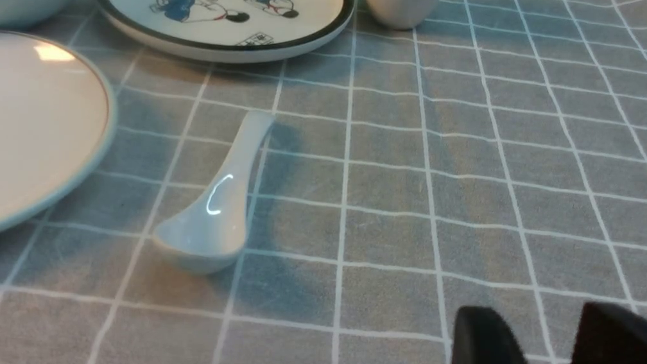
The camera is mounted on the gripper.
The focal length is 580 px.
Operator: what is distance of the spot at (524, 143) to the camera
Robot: Roughly 36.8 centimetres.
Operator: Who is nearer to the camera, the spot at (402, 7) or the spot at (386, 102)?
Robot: The spot at (386, 102).
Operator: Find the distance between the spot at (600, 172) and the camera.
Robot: Roughly 35.5 centimetres.
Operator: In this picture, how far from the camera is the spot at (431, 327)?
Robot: Roughly 25.8 centimetres.
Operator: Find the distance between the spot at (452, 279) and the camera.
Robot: Roughly 28.0 centimetres.
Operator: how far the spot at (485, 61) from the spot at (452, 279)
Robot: Roughly 21.6 centimetres.
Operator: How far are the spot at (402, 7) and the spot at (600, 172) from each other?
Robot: Roughly 18.8 centimetres.
